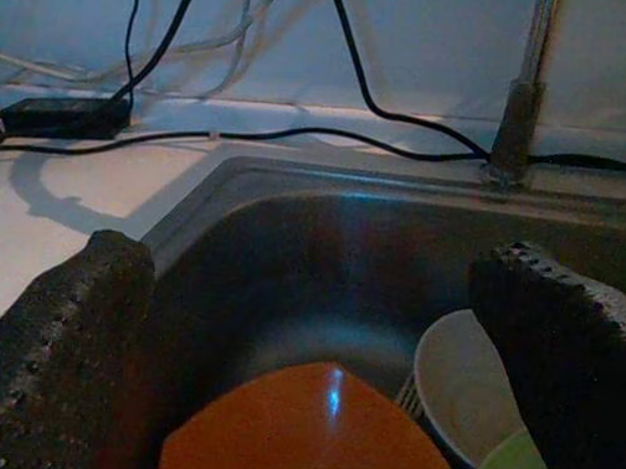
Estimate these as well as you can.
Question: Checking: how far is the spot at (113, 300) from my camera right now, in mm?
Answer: Roughly 78 mm.

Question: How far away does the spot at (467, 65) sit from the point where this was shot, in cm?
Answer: Roughly 46.5 cm.

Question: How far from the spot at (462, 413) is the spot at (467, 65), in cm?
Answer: Roughly 30.5 cm.

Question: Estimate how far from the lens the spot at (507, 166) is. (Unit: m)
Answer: Roughly 0.443 m.

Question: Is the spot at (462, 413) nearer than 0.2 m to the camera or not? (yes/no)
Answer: No.

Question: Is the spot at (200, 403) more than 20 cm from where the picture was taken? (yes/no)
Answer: Yes.

